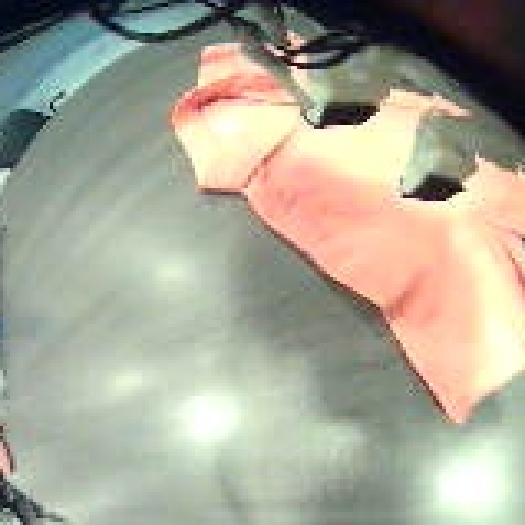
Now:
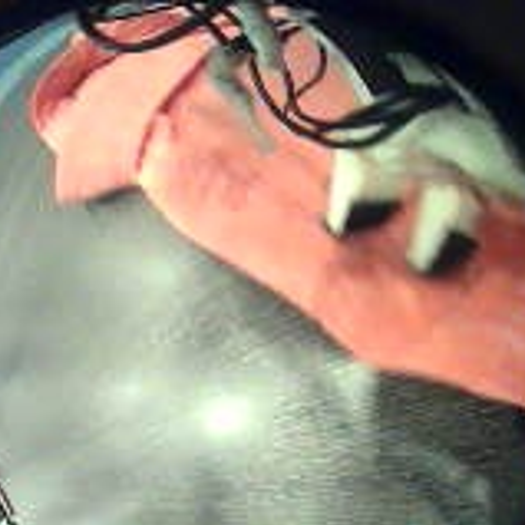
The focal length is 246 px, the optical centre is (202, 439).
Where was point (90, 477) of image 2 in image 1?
[164, 390]
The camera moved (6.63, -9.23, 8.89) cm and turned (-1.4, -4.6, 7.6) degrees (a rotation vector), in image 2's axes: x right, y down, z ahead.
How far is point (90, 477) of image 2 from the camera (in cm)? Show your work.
In image 1: (164, 390)
Lens distortion: too large to triangulate
Depth by eye: about 20.0 cm
